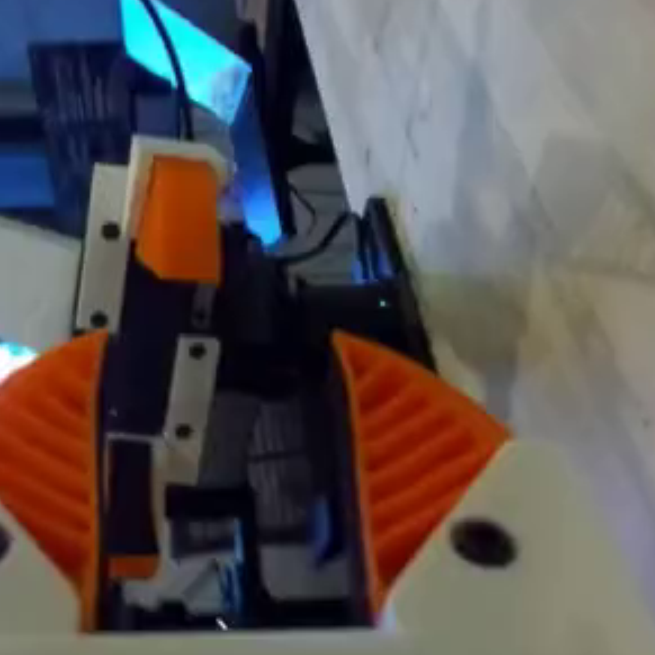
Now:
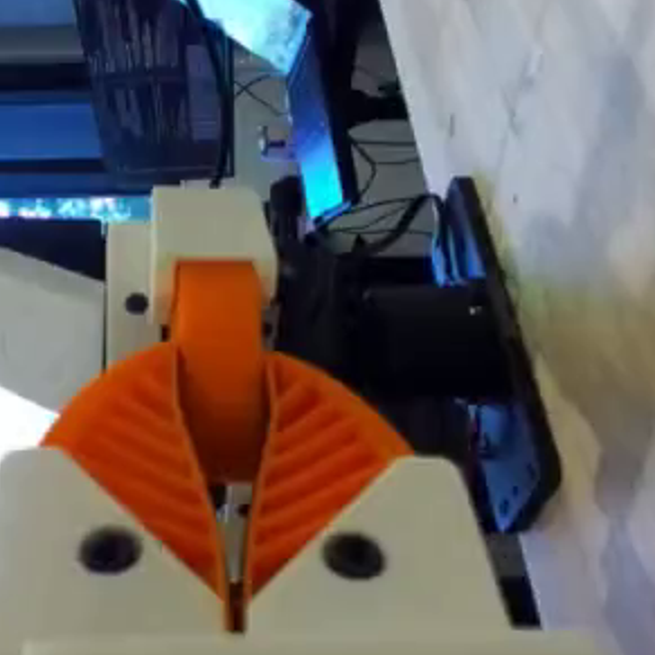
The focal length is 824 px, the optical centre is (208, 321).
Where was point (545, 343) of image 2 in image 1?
[441, 325]
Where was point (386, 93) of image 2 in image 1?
[318, 139]
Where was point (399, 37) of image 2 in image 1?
[327, 86]
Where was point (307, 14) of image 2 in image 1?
[247, 69]
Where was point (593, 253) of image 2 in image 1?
[468, 244]
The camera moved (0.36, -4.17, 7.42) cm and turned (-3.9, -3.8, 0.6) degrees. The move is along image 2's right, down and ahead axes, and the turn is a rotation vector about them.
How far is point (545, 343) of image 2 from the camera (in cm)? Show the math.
Same point in image 1: (441, 325)
Lens distortion: small
Without the rotation = (441, 325) rotated by (3.9, 3.8, -0.6) degrees = (502, 266)
Parallax in y = 266 - 343 = -77 px
Pixels from centre = 266 - 321 = -55 px
Depth = (focal length * move down - pixels from centre * move ahead) / parallax = (824 * (-4.17) - (-55) * 7.42) / (-77) = (-3436.08 - (-408.1)) / (-77) = -3027.98 / (-77) = 39.3 cm
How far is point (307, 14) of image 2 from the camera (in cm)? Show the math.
Same point in image 1: (247, 69)
Lens distortion: small
Without the rotation = (247, 69) rotated by (3.9, 3.8, -0.6) degrees = (301, 4)
Parallax in y = 4 - 14 = -10 px
Pixels from centre = 4 - 321 = -317 px
Depth = (focal length * move down - pixels from centre * move ahead) / parallax = (824 * (-4.17) - (-317) * 7.42) / (-10) = (-3436.08 - (-2352.14)) / (-10) = -1083.94 / (-10) = 108.4 cm
